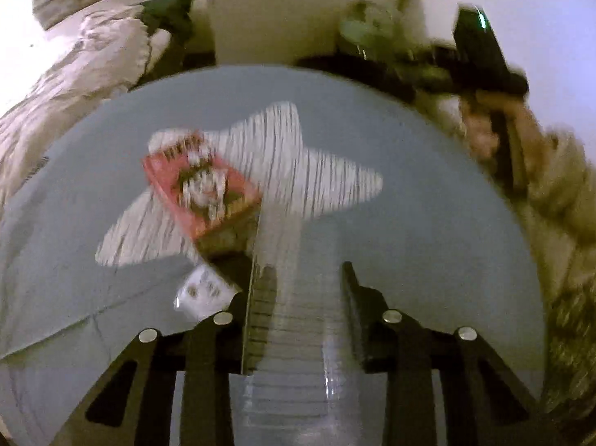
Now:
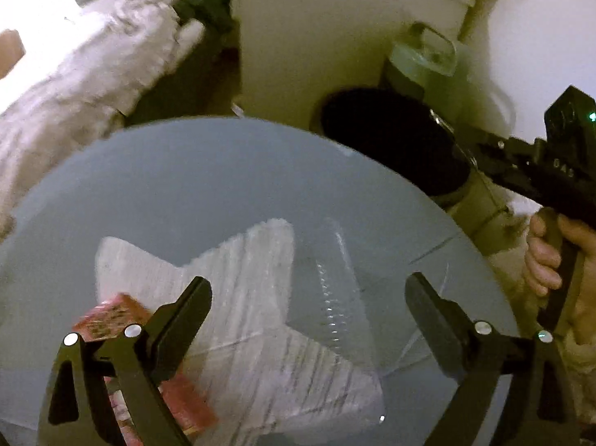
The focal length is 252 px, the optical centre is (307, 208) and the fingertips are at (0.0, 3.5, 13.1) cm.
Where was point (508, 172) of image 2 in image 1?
[423, 69]
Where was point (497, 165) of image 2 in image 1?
[417, 71]
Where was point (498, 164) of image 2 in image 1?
[418, 70]
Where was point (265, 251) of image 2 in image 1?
[280, 117]
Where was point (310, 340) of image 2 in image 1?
[323, 152]
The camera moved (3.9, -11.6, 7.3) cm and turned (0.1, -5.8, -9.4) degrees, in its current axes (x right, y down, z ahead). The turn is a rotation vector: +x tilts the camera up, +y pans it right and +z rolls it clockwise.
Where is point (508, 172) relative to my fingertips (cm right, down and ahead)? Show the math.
In image 1: (423, 69)
Lens distortion: too large to triangulate
Depth by eye ≈ 19.1 cm
Right of the camera ≈ 20.0 cm
Down from the camera ≈ -3.6 cm
From the fingertips = (right, down, depth) - fingertips = (20.0, -3.6, 19.1) - (0.0, 3.5, 13.1) = (20.0, -7.1, 6.0) cm
Is that point where the fingertips would close? no
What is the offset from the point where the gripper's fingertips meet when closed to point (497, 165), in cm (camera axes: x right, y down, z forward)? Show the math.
In image 1: (417, 71)
Lens distortion: too large to triangulate
Depth by eye ≈ 19.4 cm
Right of the camera ≈ 18.6 cm
Down from the camera ≈ -4.3 cm
From the fingertips = (right, down, depth) - fingertips = (18.6, -4.3, 19.4) - (0.0, 3.5, 13.1) = (18.6, -7.8, 6.3) cm
Is that point where the fingertips would close? no
